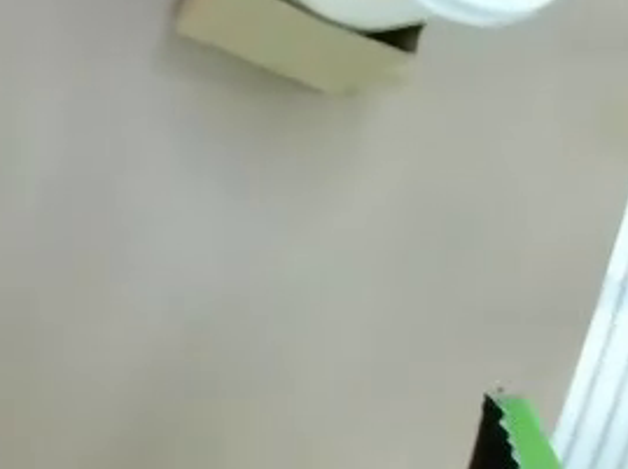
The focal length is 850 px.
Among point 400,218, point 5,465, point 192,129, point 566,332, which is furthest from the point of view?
point 566,332

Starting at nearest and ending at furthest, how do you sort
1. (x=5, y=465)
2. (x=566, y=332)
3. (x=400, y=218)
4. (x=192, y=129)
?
1. (x=5, y=465)
2. (x=192, y=129)
3. (x=400, y=218)
4. (x=566, y=332)

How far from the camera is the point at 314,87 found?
15.83 inches

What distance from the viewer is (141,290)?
0.372 meters

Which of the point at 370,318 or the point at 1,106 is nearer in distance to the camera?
the point at 1,106

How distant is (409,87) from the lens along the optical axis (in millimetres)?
421

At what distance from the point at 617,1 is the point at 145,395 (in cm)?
34.8

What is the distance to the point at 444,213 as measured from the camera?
427mm

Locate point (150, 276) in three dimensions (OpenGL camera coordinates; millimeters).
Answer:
(-73, -19, -374)

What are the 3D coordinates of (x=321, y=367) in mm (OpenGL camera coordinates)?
(4, -63, -402)

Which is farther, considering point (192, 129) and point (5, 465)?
point (192, 129)

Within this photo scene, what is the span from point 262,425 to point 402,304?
91 millimetres

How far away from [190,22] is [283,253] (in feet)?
0.376

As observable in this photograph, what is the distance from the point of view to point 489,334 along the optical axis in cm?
43.6

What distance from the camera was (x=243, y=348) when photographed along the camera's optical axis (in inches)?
15.30

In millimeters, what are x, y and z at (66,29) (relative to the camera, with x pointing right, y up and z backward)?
(-109, 93, -361)

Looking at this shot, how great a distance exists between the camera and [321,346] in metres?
0.402

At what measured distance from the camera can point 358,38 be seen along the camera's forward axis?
1.051ft

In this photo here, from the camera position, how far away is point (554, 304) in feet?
1.482

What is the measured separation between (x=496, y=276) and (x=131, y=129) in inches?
7.91

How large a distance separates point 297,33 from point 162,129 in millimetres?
84

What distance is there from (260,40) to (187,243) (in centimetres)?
9.7
